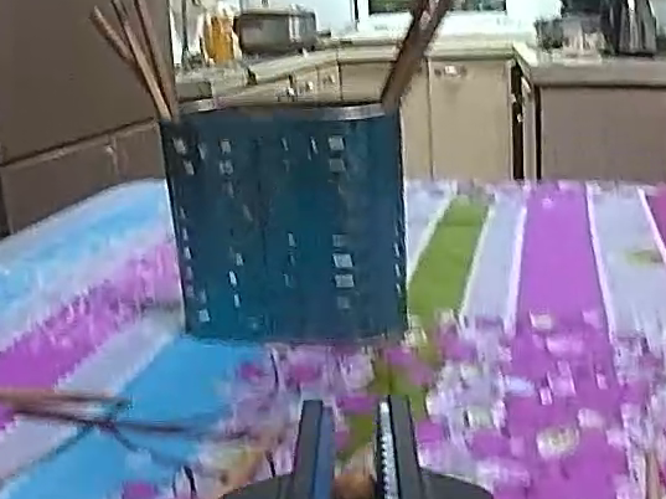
If the striped cloth at 597,343 were pushed to the right in the image, would it end up nearer the photo's centre?
Answer:
No.
To hold on to the part of the striped cloth at 597,343 with a single half-width crop, which side should I cut away, right or left?
Answer:
Left.
